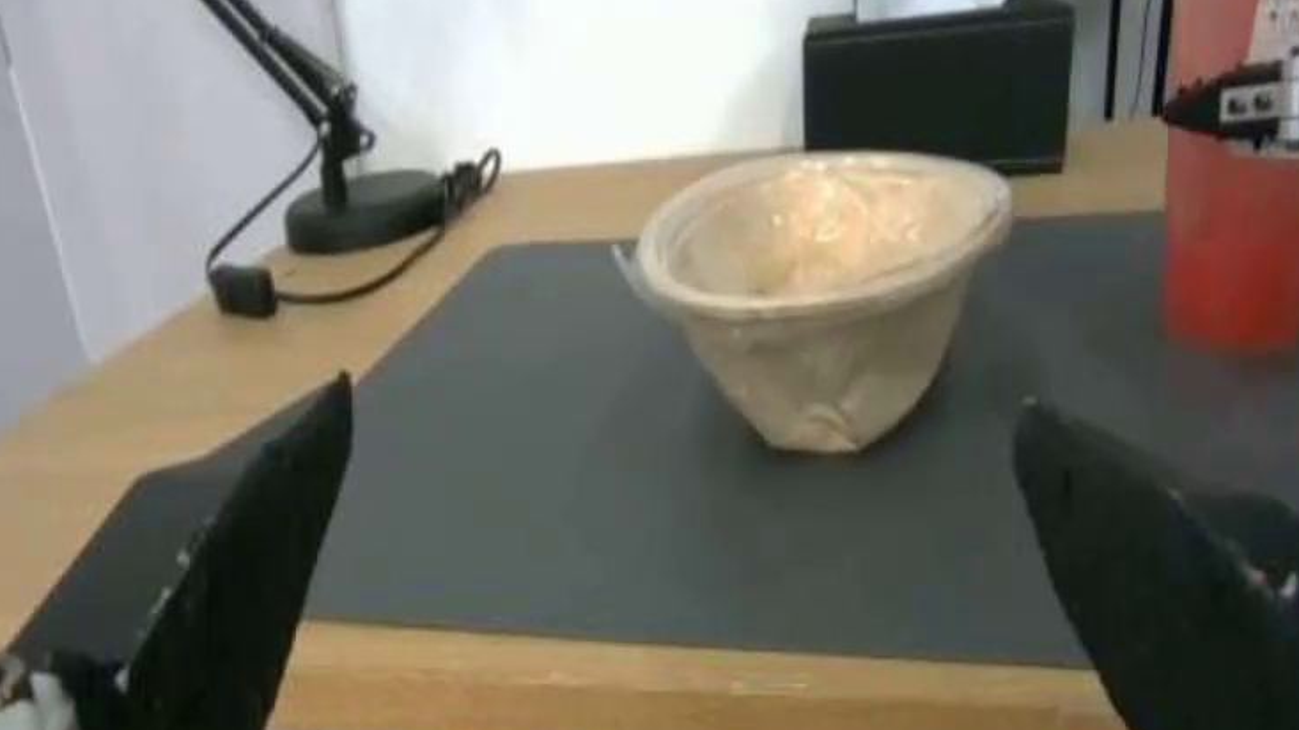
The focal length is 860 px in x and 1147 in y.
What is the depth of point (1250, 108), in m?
0.33
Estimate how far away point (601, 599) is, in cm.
31.9
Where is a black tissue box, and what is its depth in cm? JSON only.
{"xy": [966, 85], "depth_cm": 64.8}
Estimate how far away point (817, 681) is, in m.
0.27
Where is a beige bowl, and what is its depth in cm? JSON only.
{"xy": [784, 316], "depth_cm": 29.8}
